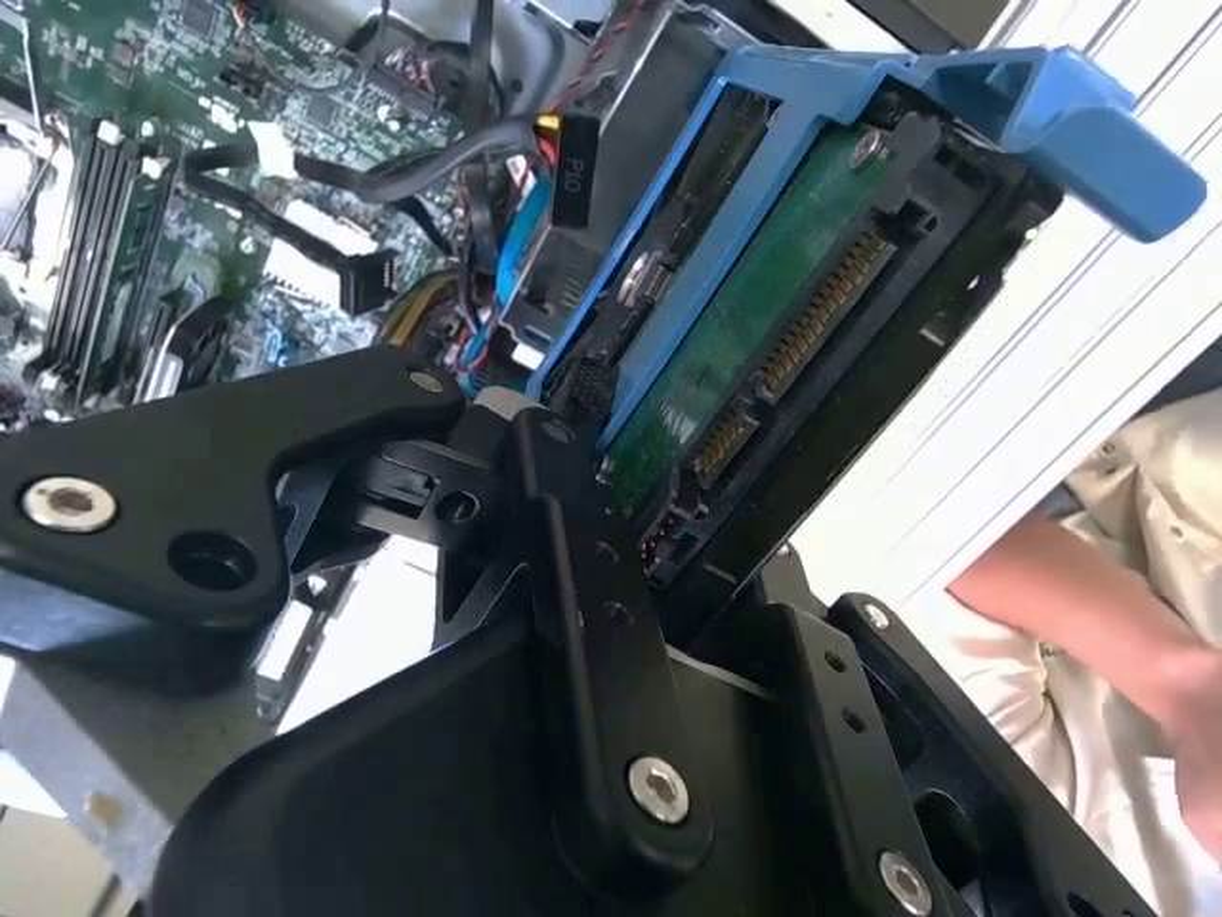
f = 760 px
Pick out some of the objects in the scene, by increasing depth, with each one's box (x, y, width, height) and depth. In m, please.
black power cable: [294, 117, 246, 87], 0.161 m
black power cable: [183, 147, 212, 170], 0.191 m
black power cable: [183, 145, 270, 113], 0.244 m
black power cable: [462, 0, 36, 273], 0.262 m
green motherboard: [0, 0, 460, 378], 0.338 m

